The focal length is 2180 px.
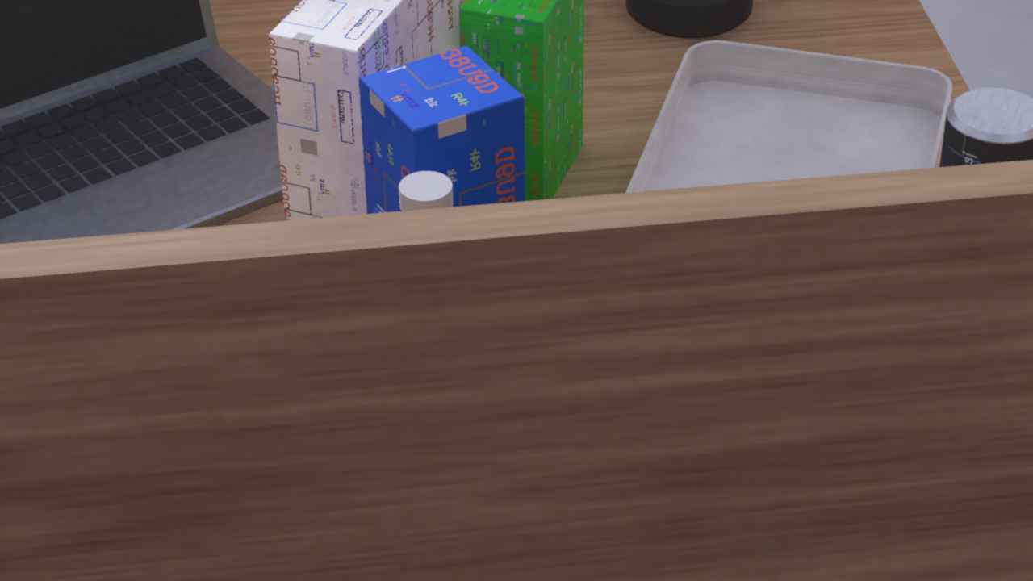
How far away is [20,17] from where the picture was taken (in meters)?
1.637

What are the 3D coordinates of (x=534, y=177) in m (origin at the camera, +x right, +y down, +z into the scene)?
(0.013, -0.080, 1.549)

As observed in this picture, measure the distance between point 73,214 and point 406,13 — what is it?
310 millimetres

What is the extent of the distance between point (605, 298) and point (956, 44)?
2549 millimetres

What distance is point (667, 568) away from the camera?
0.825 metres

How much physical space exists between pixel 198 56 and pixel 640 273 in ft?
3.419

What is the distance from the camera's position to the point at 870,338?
2.529ft

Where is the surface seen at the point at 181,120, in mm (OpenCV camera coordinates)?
(-253, -128, 1649)

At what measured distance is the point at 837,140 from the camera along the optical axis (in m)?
1.635

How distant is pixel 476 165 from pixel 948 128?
345 millimetres

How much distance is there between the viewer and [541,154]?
1.535 metres

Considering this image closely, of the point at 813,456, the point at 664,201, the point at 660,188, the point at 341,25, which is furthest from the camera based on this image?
the point at 660,188

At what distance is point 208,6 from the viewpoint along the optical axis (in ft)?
5.663

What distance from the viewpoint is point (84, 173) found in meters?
1.590

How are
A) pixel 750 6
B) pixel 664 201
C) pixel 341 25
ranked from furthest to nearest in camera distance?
pixel 750 6 > pixel 341 25 > pixel 664 201

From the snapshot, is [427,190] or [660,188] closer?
[427,190]

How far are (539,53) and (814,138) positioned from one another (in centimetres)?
26.1

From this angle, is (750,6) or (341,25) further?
(750,6)

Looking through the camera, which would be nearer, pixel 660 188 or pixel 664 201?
pixel 664 201

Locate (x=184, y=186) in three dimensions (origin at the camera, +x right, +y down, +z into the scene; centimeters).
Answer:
(-24.0, -7.6, 157.8)

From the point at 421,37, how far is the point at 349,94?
0.314 feet

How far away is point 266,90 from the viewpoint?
1682 mm

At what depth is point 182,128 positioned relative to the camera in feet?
5.374
